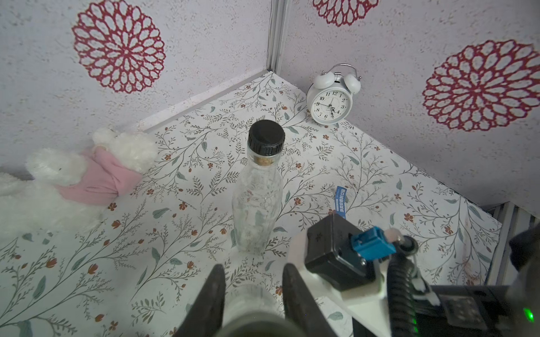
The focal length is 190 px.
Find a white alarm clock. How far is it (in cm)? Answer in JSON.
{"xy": [332, 89], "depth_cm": 45.4}
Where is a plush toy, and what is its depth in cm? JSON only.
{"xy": [77, 183], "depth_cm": 28.1}
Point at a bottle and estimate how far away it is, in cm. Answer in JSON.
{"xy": [257, 193], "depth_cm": 18.8}
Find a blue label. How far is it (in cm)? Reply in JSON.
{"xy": [340, 191], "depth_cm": 41.9}
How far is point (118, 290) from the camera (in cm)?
30.5
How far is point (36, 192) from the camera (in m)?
0.282
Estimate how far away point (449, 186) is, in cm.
49.4
